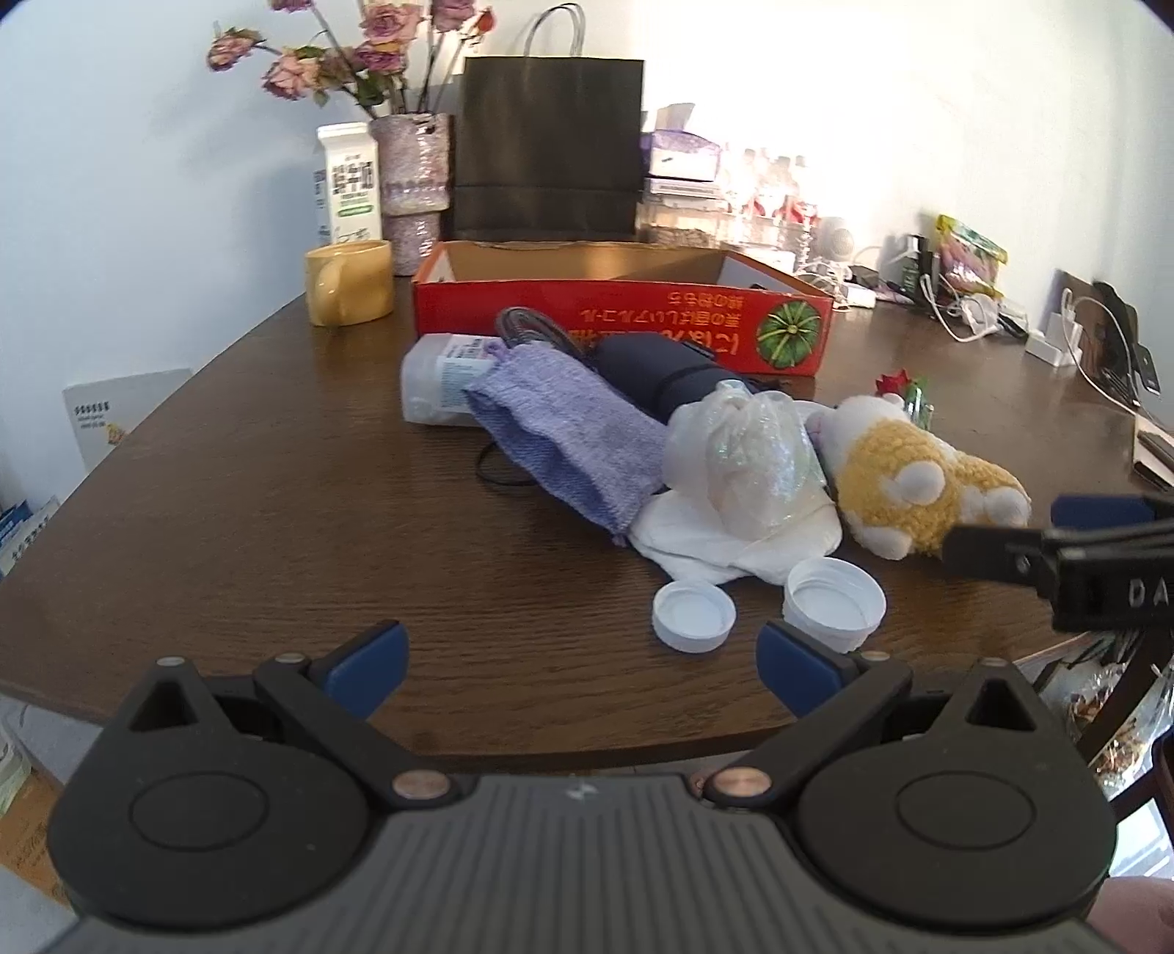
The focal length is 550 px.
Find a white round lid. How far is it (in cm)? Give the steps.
Pixel: (695, 617)
Edge pixels: (652, 614), (735, 620)
Span in pixels = sqrt((735 - 652)^2 + (620 - 614)^2) = 83 px
Real span: about 3.0 cm
Distance = focal length * real span / span in pixels = 550 * 3.0 / 83 = 19.9 cm
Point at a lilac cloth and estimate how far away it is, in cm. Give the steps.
Pixel: (556, 419)
Edge pixels: (489, 371), (653, 493)
Span in pixels = sqrt((653 - 489)^2 + (493 - 371)^2) = 204 px
Real span: about 8.8 cm
Distance = focal length * real span / span in pixels = 550 * 8.8 / 204 = 23.7 cm
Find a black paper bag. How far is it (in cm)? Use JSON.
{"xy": [548, 130], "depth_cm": 62.4}
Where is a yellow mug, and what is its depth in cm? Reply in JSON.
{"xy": [348, 276], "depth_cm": 46.9}
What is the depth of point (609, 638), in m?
0.191
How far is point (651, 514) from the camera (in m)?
0.233
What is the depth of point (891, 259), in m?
0.847
